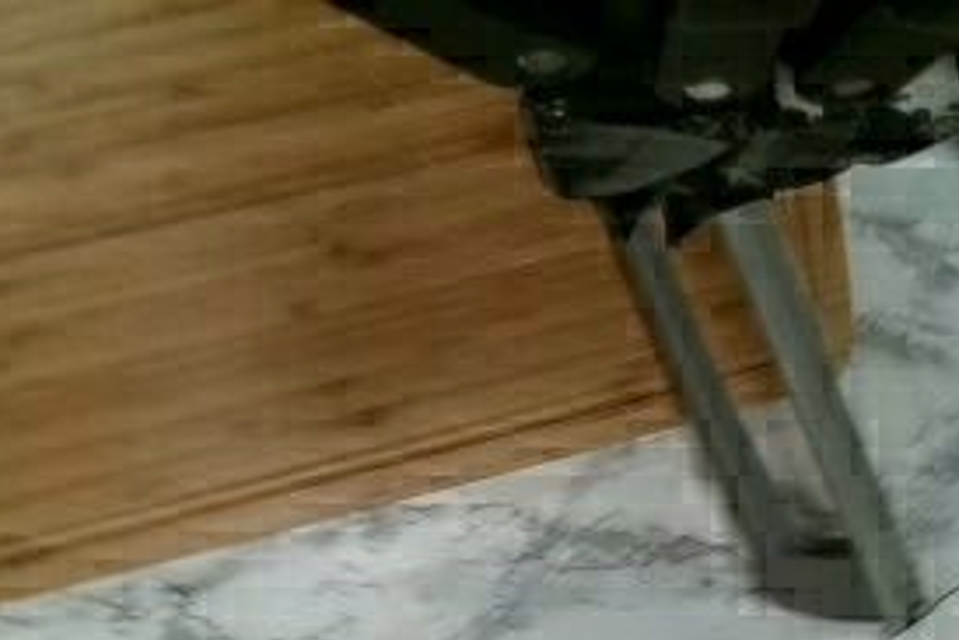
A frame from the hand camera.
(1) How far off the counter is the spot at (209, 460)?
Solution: 0.7 inches
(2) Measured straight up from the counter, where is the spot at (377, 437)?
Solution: 0.7 inches
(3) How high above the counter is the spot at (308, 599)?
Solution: 0.0 inches
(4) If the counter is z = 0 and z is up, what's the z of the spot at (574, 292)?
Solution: 0.7 inches
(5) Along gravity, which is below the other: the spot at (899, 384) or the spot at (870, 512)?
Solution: the spot at (899, 384)
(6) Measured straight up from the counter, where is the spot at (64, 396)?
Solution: 0.7 inches
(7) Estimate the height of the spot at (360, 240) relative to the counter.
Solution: 0.7 inches
